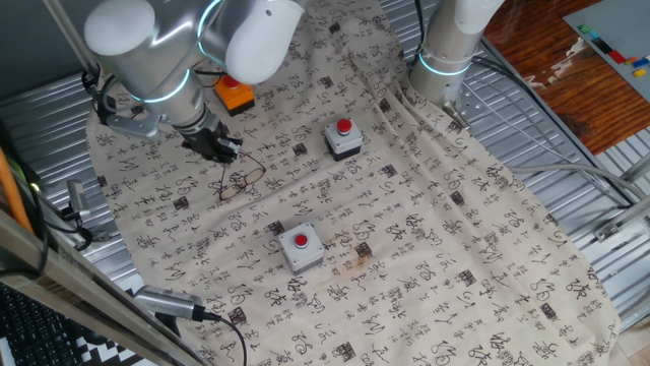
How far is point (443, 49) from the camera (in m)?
1.019
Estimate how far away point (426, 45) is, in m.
1.055
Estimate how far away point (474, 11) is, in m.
0.907
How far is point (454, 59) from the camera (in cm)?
103.6
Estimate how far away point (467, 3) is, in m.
0.883
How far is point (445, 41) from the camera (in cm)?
99.9
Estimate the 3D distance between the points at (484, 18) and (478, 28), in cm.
2.8
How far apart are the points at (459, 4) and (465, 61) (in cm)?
18.3
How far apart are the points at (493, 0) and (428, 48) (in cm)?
18.3
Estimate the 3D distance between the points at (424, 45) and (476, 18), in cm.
15.6
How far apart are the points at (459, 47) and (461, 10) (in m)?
0.110
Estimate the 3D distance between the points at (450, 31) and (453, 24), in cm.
1.8
